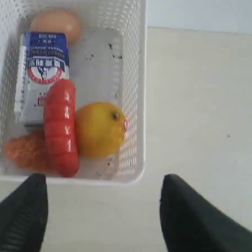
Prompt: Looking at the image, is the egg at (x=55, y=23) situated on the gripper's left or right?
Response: Left.

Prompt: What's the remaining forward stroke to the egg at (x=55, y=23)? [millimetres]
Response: ~218 mm.

